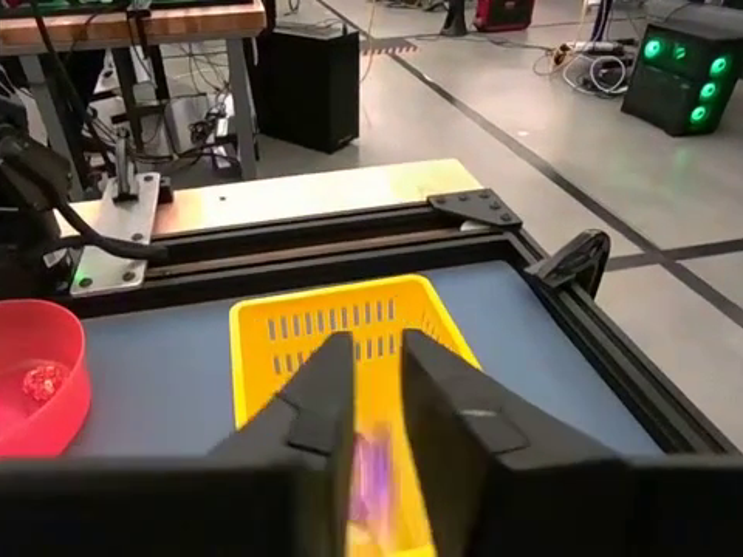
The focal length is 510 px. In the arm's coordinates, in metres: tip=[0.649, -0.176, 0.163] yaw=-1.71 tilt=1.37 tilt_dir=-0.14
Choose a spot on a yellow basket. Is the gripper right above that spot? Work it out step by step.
Yellow basket: pixel (285, 324)
Going straight down, the gripper lands: below the picture
Gap right in the picture ~ -0.034 m
Gap up in the picture ~ 0.145 m
Picture right, in the arm's axes = (cos(yaw), sin(yaw)) = (cos(-1.71), sin(-1.71)) = (-0.139, -0.990)
Picture up, in the arm's axes = (-sin(yaw), cos(yaw)) = (0.990, -0.139)
Move = gap right * picture right + gap up * picture up = -0.034 * (-0.139, -0.990) + 0.145 * (0.990, -0.139) = (0.148, 0.014) m
Target = tip + move = (0.649, -0.176) + (0.148, 0.014) = (0.797, -0.162) m
Length of the move = sqrt(0.148**2 + 0.014**2) = 0.149 m
Lined up (within 0.02 m)? 0.149 >= 0.02, so no
